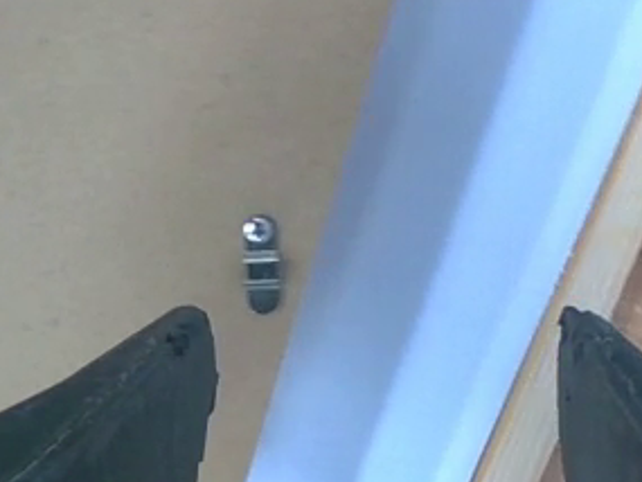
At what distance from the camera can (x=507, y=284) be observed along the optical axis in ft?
0.918

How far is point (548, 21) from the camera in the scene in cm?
28.4

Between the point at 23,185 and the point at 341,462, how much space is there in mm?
126

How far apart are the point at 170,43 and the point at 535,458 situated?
0.151 m

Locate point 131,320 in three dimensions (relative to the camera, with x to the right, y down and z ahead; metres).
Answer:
(-0.041, 0.017, 0.218)

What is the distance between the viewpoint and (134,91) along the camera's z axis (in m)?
0.213

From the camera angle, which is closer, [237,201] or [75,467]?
[75,467]

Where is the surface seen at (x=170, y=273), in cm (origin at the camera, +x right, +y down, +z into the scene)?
(-3.2, 0.7, 21.7)

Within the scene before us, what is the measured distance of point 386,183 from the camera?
29.0cm

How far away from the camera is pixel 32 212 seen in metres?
0.215

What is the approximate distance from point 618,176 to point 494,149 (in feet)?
0.124

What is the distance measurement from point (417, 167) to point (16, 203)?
0.121 meters

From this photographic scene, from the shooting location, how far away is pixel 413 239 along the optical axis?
0.287 metres

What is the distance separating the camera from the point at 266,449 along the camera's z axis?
0.290m

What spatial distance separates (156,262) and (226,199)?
2.1 centimetres

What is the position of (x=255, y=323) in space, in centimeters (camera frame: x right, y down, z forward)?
(-1.4, 1.8, 21.8)

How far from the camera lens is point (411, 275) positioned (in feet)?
0.940

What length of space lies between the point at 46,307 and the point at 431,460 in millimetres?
122

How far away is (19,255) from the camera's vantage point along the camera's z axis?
0.215 m
